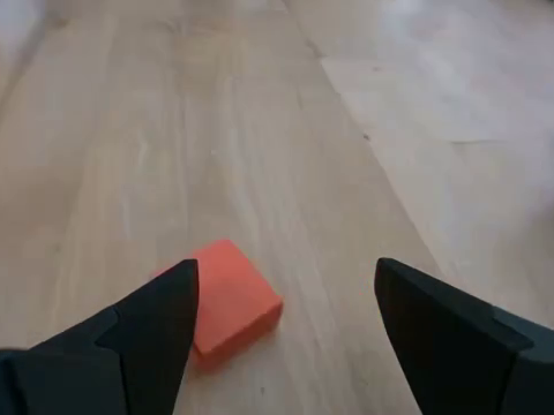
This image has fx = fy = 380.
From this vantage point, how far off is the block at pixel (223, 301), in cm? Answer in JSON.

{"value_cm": 11.0}

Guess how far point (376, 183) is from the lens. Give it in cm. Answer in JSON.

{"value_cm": 17.9}

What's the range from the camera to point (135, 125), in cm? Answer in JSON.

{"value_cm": 19.0}

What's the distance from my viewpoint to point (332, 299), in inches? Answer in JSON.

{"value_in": 5.2}

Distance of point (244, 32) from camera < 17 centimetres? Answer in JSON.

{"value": false}

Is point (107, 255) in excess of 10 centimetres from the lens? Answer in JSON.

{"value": true}

